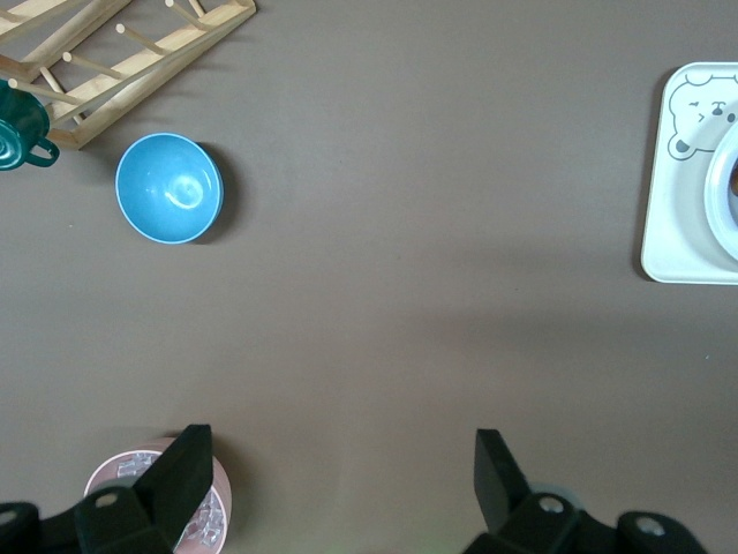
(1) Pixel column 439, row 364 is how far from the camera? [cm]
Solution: 62.2 centimeters
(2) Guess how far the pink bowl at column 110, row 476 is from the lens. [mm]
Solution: 615 millimeters
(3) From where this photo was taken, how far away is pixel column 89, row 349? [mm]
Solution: 652 millimeters
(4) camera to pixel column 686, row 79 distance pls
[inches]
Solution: 21.1 inches
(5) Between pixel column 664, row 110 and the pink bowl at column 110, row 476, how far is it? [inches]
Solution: 34.3 inches
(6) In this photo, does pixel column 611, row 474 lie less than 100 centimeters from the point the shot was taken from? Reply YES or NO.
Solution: YES
